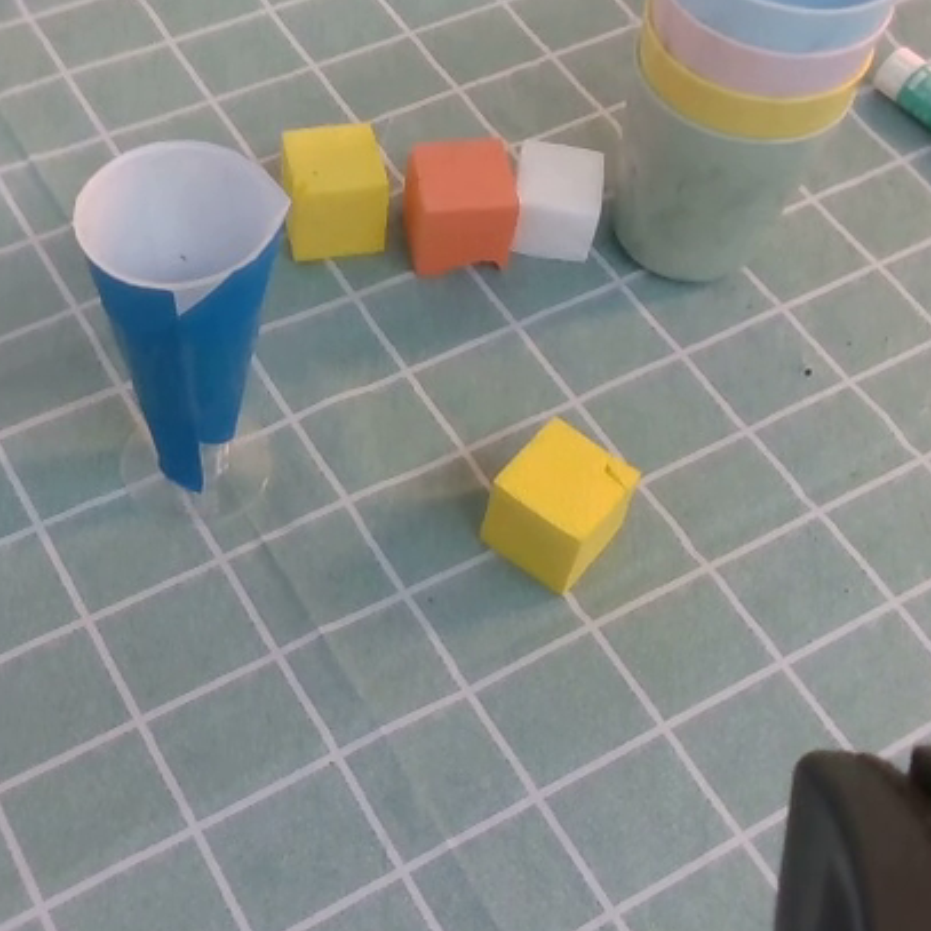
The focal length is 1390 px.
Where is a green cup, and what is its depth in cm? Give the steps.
Position in the image: (703, 193)
Endpoints: (615, 162), (780, 208)
Apparent size = sqrt((780 - 615)**2 + (208 - 162)**2) = 171 px
Physical size ~ 6.4 cm
Distance from the camera = focal length * physical size / apparent size = 1390 * 6.4 / 171 = 52.0 cm
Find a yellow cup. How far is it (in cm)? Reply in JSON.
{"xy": [719, 108], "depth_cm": 46.0}
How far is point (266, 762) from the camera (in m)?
0.432
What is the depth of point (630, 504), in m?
0.489
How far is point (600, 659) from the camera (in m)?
0.458
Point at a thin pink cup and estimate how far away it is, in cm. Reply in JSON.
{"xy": [756, 72], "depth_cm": 44.4}
